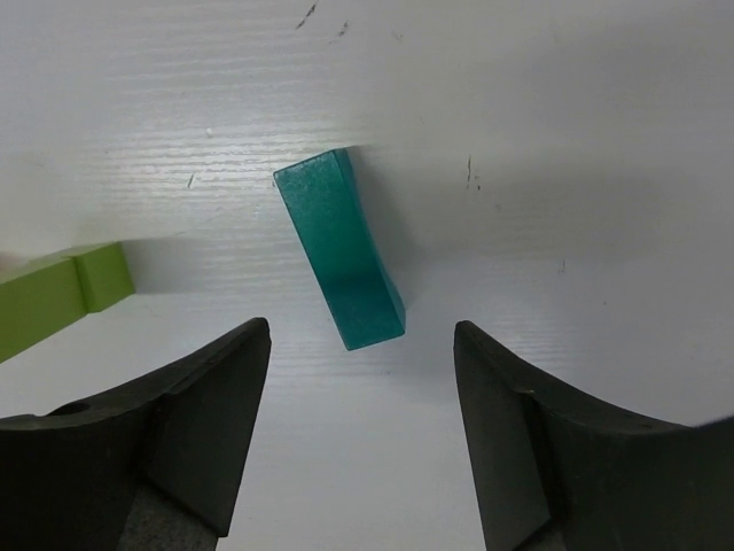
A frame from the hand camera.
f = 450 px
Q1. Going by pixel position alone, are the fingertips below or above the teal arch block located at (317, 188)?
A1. below

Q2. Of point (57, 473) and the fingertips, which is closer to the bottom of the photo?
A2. point (57, 473)

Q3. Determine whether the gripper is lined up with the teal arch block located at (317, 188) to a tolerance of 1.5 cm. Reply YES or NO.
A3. NO

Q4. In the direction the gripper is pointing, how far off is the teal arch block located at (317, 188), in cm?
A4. 4.3

